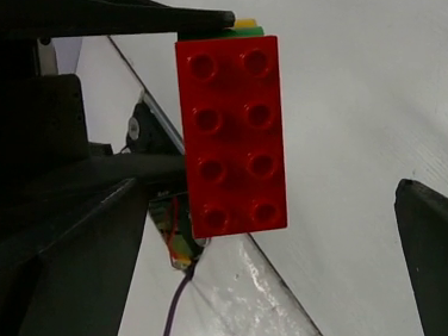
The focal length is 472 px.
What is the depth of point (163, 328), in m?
0.600
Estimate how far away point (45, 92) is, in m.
0.190
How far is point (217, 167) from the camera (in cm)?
15.0
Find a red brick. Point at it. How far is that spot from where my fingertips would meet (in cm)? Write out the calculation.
Where the fingertips would meet: pixel (268, 189), depth ≈ 14.9 cm
Red brick: pixel (231, 139), depth ≈ 14.8 cm
Forward = object depth − fingertip depth = 14.8 − 14.9 = -0.1 cm
Right of the fingertips ≈ -1.2 cm
Down from the fingertips ≈ -1.6 cm
Straight-line distance = √(forward² + right² + down²) = √((-0.1)² + (-1.2)² + (-1.6)²) = 2.0 cm
